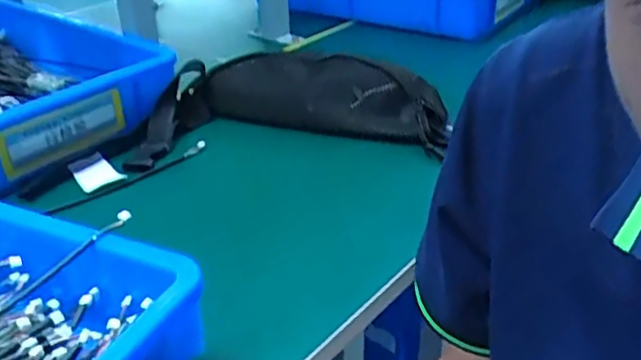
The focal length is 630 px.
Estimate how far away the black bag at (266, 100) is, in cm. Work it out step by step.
Endpoints: (147, 121), (446, 108)
Real span ≈ 33.1 cm
Span in the image = sqrt((446 - 147)^2 + (121 - 108)^2) = 299 px
Depth = focal length * real span / span in the image = 630 * 33.1 / 299 = 69.7 cm
